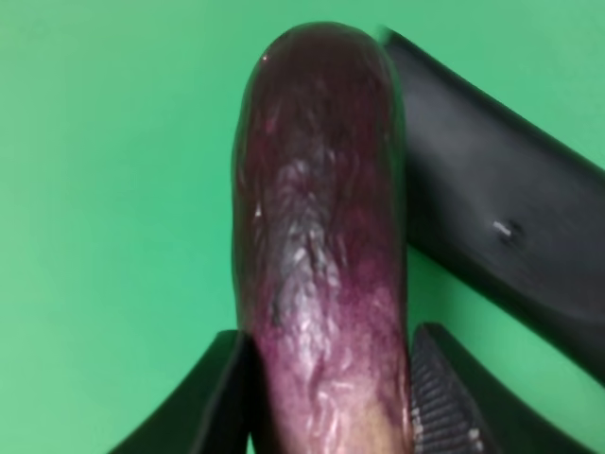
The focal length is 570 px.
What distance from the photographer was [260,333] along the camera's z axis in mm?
107

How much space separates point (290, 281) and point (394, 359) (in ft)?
0.077

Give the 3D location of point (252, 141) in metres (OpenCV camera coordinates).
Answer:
(-0.011, -0.018, 0.115)

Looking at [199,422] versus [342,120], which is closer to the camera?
[199,422]

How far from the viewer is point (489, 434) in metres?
0.077

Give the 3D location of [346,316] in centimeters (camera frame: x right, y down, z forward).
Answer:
(0.7, 1.5, 10.2)

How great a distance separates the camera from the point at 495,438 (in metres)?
0.076

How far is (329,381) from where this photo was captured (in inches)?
3.92

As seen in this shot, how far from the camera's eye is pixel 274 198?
0.109 m

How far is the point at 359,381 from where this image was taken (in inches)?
3.93

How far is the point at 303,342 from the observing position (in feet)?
0.336

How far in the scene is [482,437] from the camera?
0.256 ft

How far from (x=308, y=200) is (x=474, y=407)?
4.5 centimetres

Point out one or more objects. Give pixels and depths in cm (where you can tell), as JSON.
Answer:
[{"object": "glasses case", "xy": [501, 218]}, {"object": "eggplant", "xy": [321, 246], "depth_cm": 10.5}]

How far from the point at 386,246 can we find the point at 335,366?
0.024 m
